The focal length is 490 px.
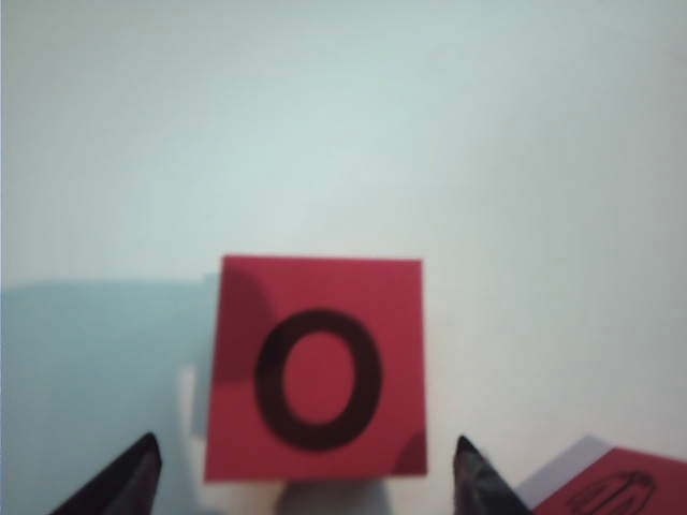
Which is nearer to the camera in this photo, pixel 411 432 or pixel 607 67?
pixel 411 432

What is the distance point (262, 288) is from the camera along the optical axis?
0.381 ft

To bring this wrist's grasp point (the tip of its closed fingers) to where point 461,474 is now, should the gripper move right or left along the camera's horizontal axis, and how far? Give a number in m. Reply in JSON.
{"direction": "right", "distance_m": 0.030}

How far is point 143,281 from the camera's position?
0.164 m

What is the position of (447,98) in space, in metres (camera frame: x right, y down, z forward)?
(0.038, -0.064, 0.195)

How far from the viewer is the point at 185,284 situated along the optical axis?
0.166 m

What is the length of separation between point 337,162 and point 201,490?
12.0 centimetres

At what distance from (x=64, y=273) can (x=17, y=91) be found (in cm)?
7.2

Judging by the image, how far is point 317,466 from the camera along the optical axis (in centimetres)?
10.8

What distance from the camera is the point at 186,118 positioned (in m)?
0.181

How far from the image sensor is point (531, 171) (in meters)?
0.191

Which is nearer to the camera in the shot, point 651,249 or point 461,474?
point 461,474

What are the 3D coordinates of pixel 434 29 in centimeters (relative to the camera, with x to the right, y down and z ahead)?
(3.4, -9.5, 20.3)

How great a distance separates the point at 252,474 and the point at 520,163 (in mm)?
148

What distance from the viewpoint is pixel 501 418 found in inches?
6.55

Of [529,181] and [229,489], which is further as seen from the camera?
[529,181]

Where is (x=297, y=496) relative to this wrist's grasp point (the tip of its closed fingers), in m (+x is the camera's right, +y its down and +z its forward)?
(-0.008, 0.036, 0.058)

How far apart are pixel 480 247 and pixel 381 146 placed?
0.054 meters

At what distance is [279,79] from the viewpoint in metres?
0.189

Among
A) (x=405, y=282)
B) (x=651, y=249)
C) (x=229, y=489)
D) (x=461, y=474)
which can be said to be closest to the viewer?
(x=461, y=474)

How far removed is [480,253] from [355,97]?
0.077m

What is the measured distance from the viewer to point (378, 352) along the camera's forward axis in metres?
0.116

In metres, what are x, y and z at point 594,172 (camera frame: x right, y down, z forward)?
(0.096, -0.034, 0.194)

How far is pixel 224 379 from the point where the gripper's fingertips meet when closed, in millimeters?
27

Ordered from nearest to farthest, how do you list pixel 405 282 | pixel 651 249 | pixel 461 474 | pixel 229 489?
pixel 461 474
pixel 405 282
pixel 229 489
pixel 651 249

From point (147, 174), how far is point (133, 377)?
0.070 metres

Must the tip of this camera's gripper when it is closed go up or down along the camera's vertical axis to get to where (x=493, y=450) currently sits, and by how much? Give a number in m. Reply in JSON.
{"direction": "down", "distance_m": 0.026}
